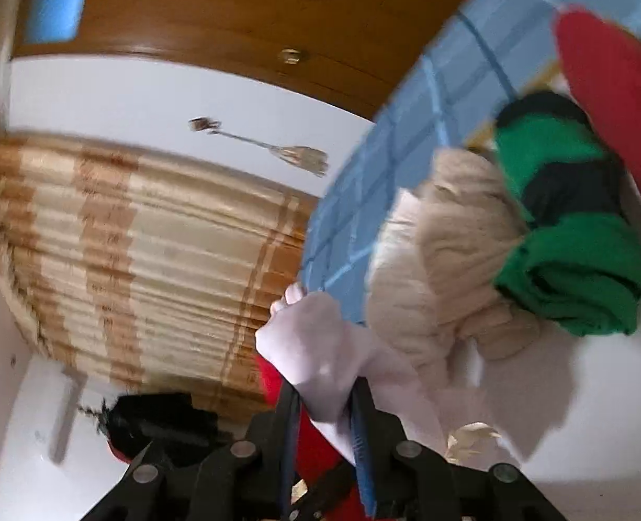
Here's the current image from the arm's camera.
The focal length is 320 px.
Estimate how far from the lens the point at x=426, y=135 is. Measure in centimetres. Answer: 34.9
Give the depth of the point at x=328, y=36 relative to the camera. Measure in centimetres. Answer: 99.0
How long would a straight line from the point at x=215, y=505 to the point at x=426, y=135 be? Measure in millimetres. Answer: 387
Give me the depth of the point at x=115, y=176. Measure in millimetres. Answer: 1230
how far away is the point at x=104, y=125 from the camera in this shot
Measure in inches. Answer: 46.5
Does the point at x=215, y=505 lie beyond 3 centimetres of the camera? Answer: Yes
